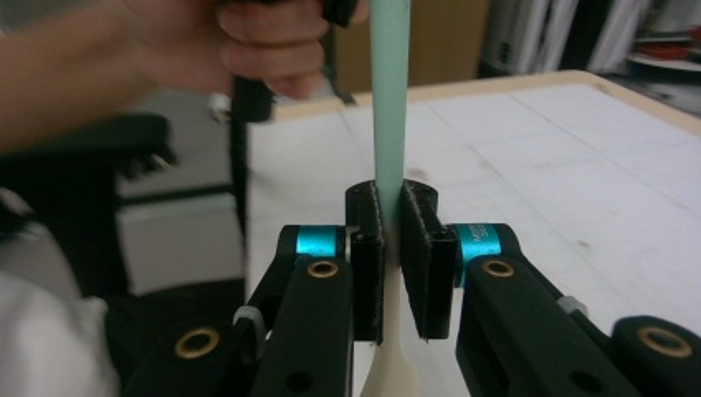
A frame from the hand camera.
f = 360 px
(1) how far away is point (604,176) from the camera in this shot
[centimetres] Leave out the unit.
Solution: 35.3
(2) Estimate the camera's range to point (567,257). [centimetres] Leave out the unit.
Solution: 27.0
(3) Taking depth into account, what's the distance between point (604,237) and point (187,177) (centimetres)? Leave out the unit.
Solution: 155.6
